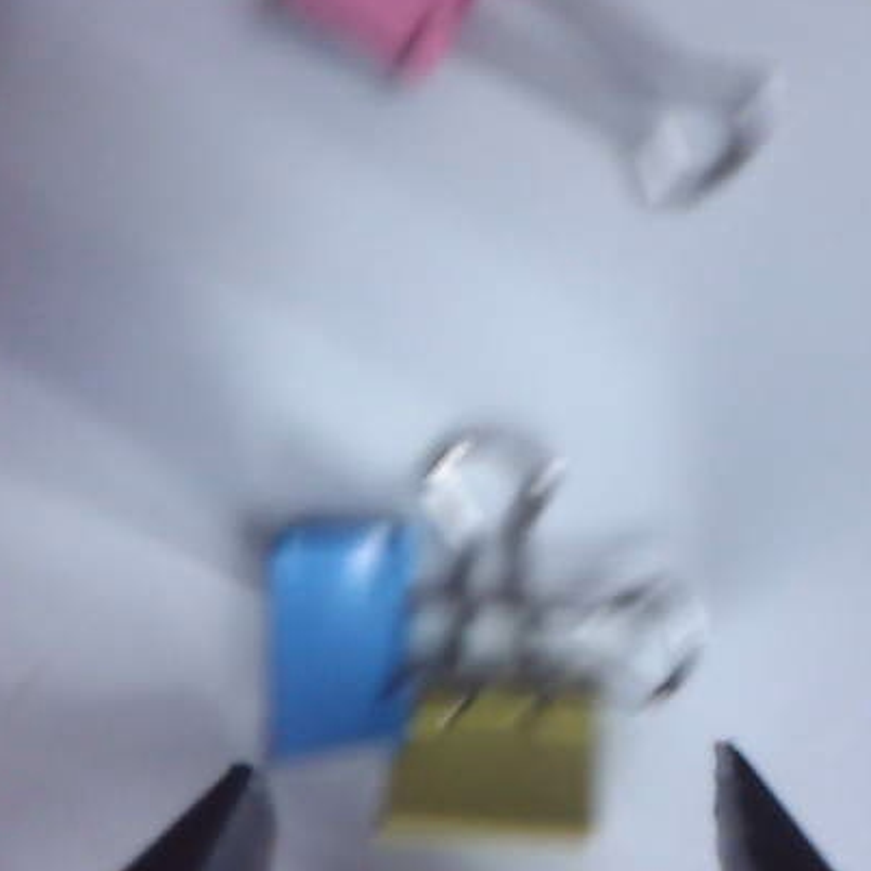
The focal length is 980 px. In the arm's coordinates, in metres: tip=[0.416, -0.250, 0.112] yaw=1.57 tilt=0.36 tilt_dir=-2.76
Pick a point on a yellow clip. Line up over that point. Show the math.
Yellow clip: at (495, 761)
Where the gripper would land: (537, 666)
Gap right in the image ~ -0.004 m
Gap up in the image ~ -0.010 m
Image right, in the arm's axes = (cos(yaw), sin(yaw)) = (cos(1.57), sin(1.57)) = (0.001, 1.000)
Image up, in the arm's axes = (-sin(yaw), cos(yaw)) = (-1.000, 0.001)
Move = gap right * image right + gap up * image up = -0.004 * (0.001, 1.000) + (-0.010) * (-1.000, 0.001) = (0.010, -0.004) m
Goal = tip + move = (0.416, -0.250) + (0.010, -0.004) = (0.426, -0.254) m
Distance to move = sqrt(0.010**2 + (-0.004)**2) = 0.011 m
Lined up before moving (within 0.02 m)? 0.011 < 0.02, so yes
